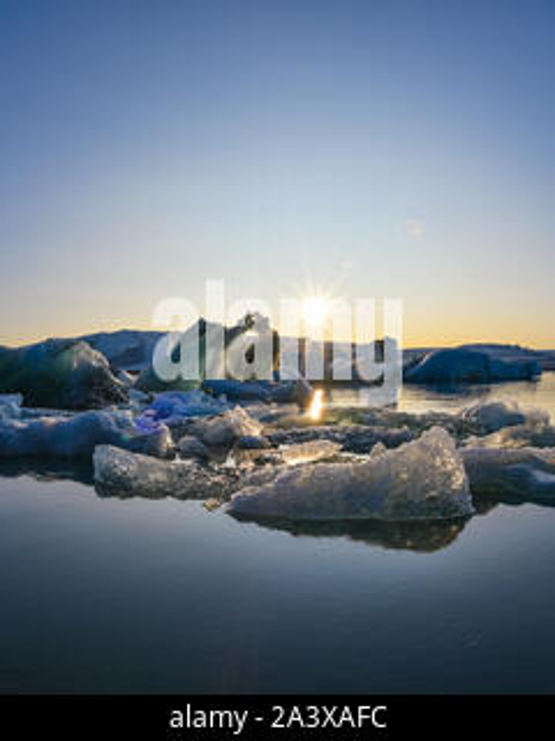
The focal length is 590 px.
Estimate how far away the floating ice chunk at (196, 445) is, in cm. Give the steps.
Edge pixels: (178, 448), (208, 448)
Actual size ~ 34.1 cm
Size in pixels = 208 - 178 = 30 px
Distance = focal length * actual size / size in pixels = 590 * 34.1 / 30 = 670.6 cm
